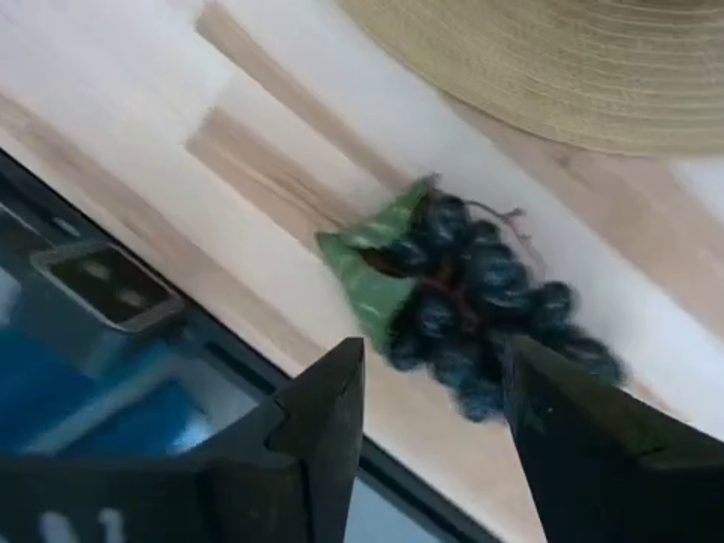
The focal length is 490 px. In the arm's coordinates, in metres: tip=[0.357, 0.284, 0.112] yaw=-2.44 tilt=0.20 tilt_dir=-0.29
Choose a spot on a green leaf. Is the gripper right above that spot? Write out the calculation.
Green leaf: at (377, 297)
Where the gripper would land: (440, 279)
Error right in the picture ≈ -0.026 m
Error up in the picture ≈ -0.009 m
Picture right, in the arm's axes = (cos(yaw), sin(yaw)) = (cos(-2.44), sin(-2.44)) = (-0.764, -0.645)
Picture up, in the arm's axes = (-sin(yaw), cos(yaw)) = (0.645, -0.764)
Move = error right * picture right + error up * picture up = -0.026 * (-0.764, -0.645) + (-0.009) * (0.645, -0.764) = (0.014, 0.024) m
New position = tip + move = (0.357, 0.284) + (0.014, 0.024) = (0.371, 0.308) m
Distance to move = sqrt(0.014^2 + 0.024^2) = 0.028 m
Lined up (within 0.02 m)? 0.028 >= 0.02, so no
